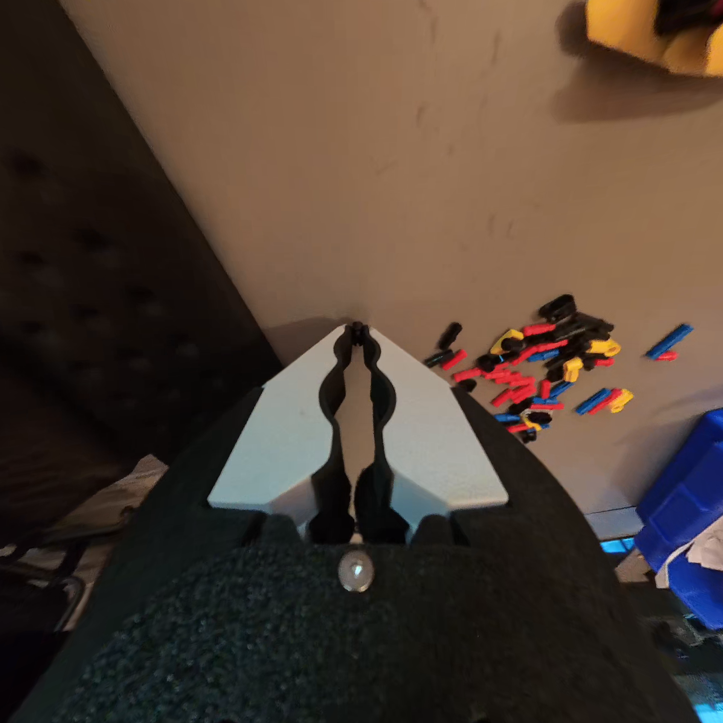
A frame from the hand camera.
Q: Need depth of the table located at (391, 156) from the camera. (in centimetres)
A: Maybe 10.9 centimetres.
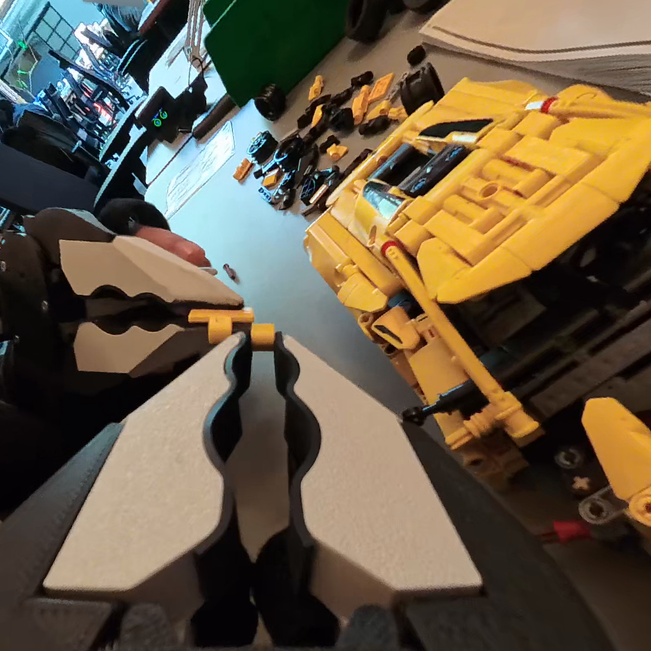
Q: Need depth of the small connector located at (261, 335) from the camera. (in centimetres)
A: Maybe 14.2 centimetres.
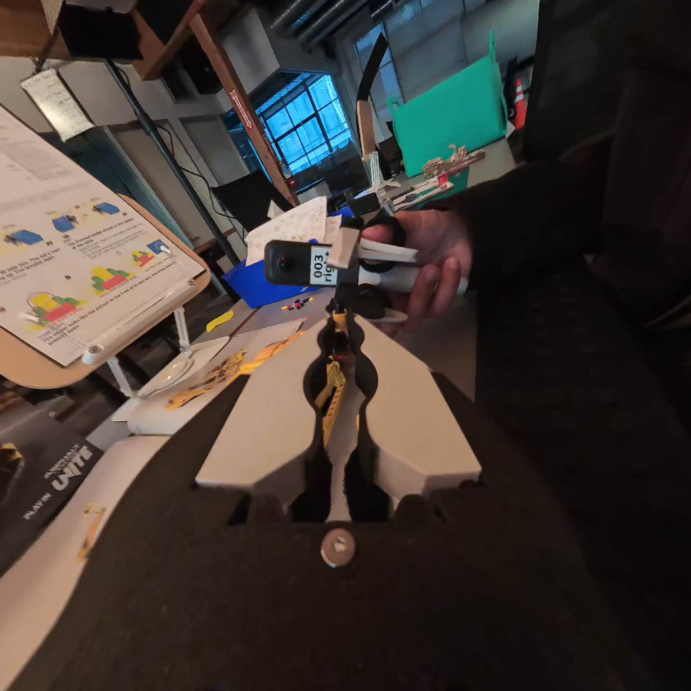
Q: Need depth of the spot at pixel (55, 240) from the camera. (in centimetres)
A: Maybe 44.5 centimetres.
